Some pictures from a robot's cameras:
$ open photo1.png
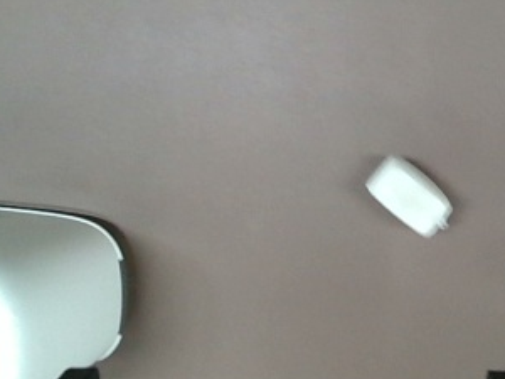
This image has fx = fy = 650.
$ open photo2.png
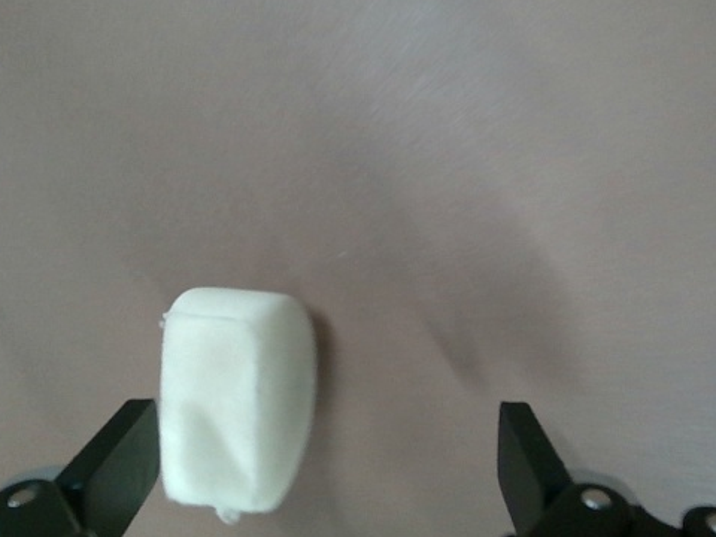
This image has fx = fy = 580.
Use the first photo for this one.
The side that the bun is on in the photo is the right.
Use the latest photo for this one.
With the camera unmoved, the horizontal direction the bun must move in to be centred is right.
